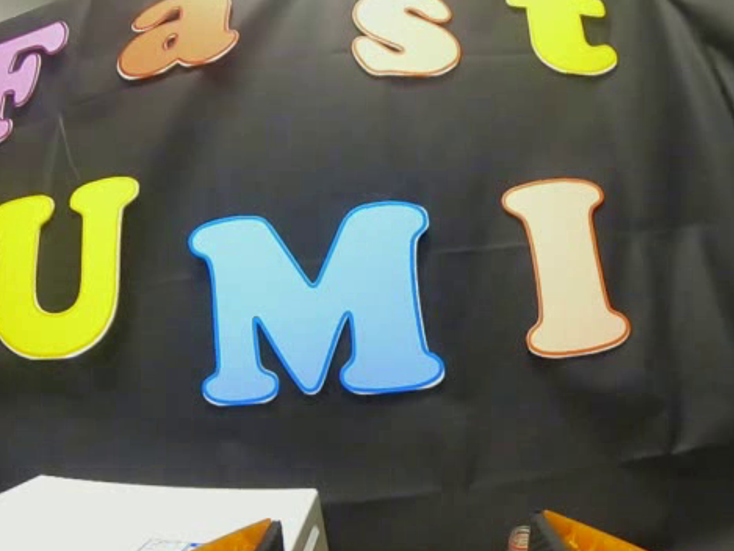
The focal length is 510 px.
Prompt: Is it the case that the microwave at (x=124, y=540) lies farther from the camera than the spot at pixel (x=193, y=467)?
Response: no

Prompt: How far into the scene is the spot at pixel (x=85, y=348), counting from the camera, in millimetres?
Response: around 671mm

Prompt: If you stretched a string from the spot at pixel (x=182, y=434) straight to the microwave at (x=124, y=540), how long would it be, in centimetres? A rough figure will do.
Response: around 31cm

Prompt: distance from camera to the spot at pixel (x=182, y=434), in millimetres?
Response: around 677mm

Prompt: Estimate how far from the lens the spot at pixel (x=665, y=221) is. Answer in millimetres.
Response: around 698mm

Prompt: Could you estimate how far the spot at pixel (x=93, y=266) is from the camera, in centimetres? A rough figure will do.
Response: around 69cm

